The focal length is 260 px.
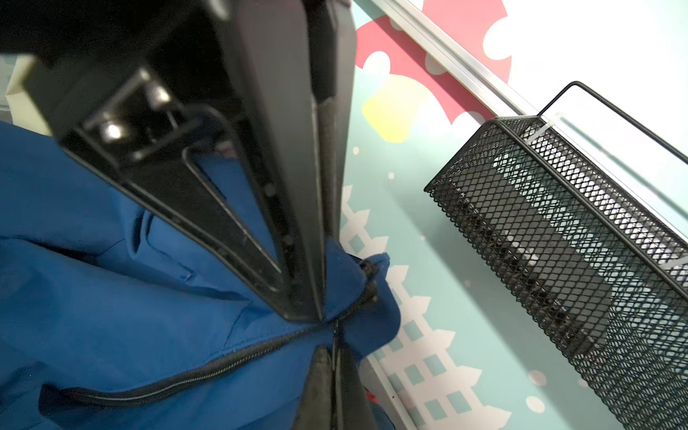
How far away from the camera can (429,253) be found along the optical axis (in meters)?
0.46

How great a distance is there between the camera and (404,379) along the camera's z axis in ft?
1.69

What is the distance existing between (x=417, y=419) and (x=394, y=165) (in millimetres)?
452

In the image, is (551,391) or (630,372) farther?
(551,391)

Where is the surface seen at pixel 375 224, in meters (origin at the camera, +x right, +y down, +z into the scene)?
(0.061, 0.018, 0.525)

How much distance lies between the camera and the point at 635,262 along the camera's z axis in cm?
17.9

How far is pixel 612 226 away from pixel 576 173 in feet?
0.53

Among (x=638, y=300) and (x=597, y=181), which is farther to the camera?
(x=597, y=181)

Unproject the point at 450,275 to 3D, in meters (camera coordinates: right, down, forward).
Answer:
(0.176, 0.095, 0.447)

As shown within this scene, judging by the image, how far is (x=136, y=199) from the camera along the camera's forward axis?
0.222ft

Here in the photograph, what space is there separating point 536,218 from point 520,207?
13 mm

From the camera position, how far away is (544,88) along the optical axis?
0.35 metres

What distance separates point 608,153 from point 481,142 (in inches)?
8.60

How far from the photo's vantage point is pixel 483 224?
243 millimetres

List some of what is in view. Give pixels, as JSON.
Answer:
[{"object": "zipper", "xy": [191, 377]}]

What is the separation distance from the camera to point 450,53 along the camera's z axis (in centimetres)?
37.9

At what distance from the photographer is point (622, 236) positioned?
176 mm

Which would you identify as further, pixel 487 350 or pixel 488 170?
pixel 487 350
